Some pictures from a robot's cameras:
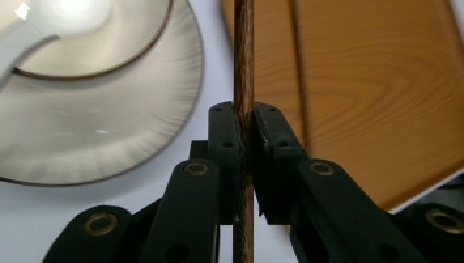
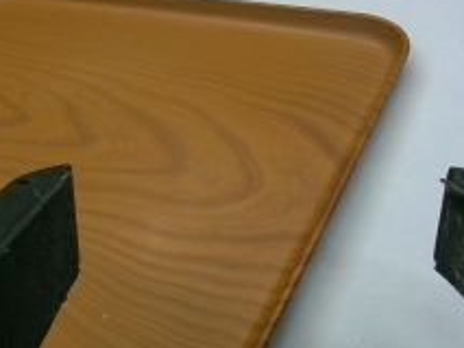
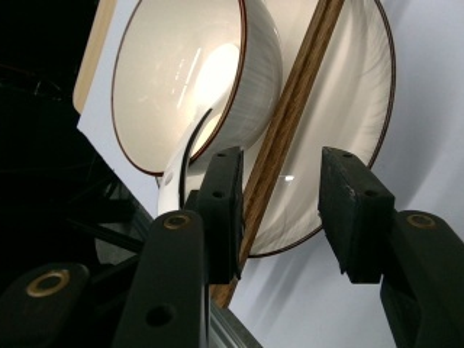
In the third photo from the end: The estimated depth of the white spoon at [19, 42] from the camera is 127 mm.
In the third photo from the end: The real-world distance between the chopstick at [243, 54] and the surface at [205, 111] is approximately 146 mm.
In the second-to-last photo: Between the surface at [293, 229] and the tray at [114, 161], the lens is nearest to the surface at [293, 229].
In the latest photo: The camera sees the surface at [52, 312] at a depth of 53 mm.
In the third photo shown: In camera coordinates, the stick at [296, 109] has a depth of 157 mm.
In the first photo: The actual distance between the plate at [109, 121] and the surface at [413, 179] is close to 340 mm.
